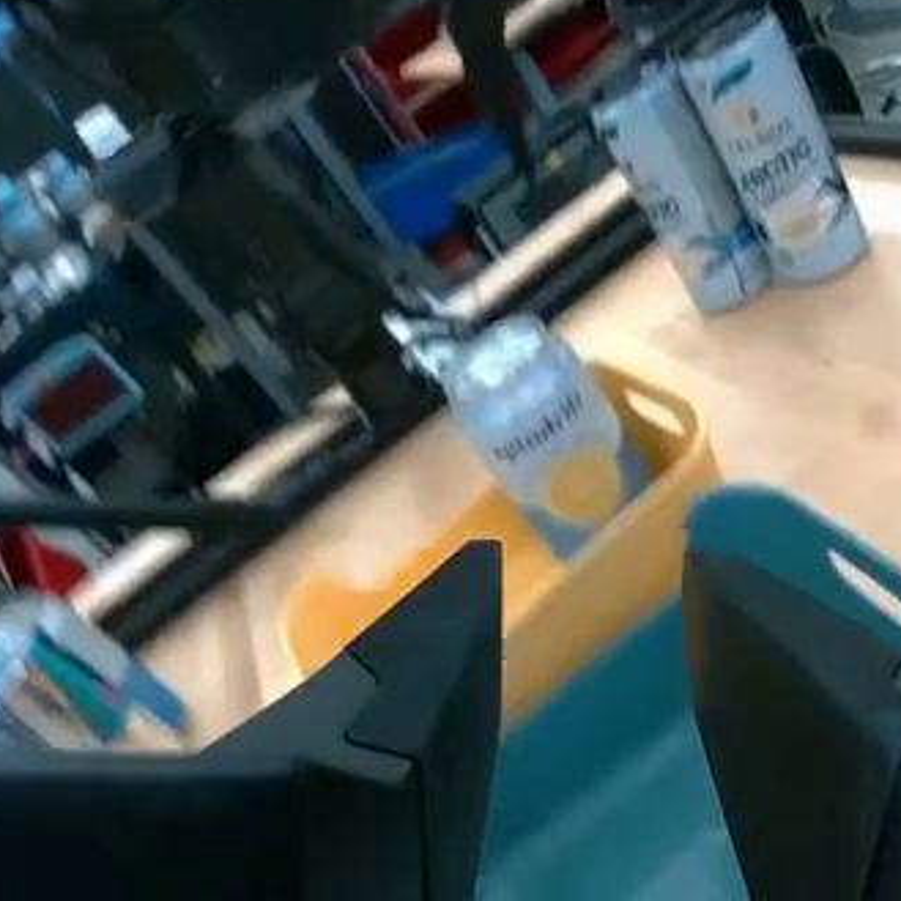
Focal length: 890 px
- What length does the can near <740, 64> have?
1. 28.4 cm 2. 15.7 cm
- 2. 15.7 cm
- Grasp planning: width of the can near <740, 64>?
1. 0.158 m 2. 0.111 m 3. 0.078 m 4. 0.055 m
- 4. 0.055 m
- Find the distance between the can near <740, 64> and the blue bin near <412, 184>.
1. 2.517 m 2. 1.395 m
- 1. 2.517 m
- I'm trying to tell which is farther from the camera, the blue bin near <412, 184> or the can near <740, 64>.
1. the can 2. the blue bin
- 2. the blue bin
